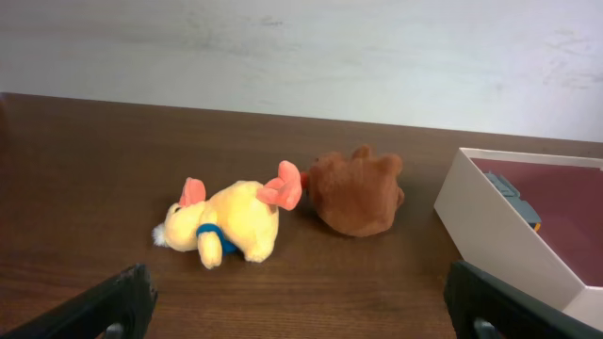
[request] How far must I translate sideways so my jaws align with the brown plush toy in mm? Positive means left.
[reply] -55
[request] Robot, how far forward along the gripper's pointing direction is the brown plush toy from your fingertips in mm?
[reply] 212
